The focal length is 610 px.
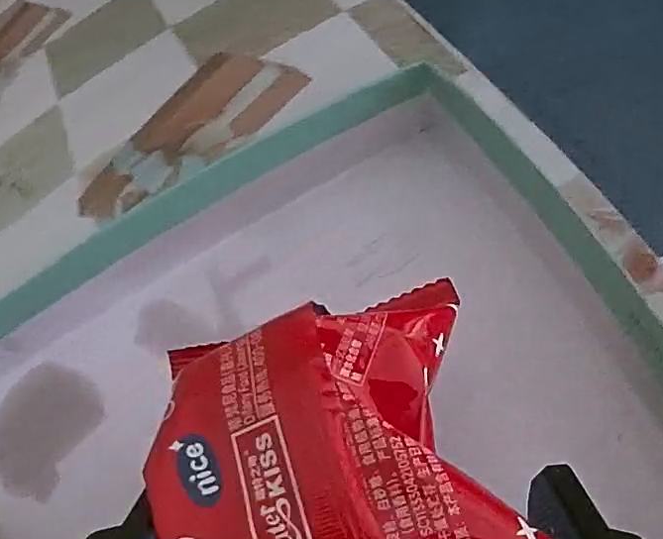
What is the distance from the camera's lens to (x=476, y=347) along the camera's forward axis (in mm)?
164

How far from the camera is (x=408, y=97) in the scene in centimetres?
19.0

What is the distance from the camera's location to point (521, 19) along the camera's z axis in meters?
0.22

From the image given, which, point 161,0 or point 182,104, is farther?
point 161,0

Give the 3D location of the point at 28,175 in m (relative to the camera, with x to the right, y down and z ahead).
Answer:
(-0.136, -0.044, 0.247)

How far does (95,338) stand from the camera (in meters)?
0.20

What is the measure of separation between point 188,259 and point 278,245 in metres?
0.03

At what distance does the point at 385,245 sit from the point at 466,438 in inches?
2.53

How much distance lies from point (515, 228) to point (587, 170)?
35 millimetres

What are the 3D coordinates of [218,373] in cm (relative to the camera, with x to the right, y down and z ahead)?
(-2.0, 1.8, 10.5)

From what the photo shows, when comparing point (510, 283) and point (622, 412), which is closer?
point (622, 412)

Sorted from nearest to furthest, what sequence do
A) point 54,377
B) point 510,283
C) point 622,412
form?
point 622,412, point 510,283, point 54,377

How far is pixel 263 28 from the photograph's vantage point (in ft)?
0.82

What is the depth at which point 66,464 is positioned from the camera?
0.581ft

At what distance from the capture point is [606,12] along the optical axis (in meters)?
0.21

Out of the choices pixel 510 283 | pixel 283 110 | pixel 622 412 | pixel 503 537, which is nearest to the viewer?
pixel 503 537

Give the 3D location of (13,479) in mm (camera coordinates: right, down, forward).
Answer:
(-110, 69, 179)

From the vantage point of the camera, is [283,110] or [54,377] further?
[283,110]

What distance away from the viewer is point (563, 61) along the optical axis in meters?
0.21

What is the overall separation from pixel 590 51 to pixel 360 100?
9.7cm

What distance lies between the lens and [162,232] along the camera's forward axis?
19.1cm

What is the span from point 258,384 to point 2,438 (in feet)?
0.47
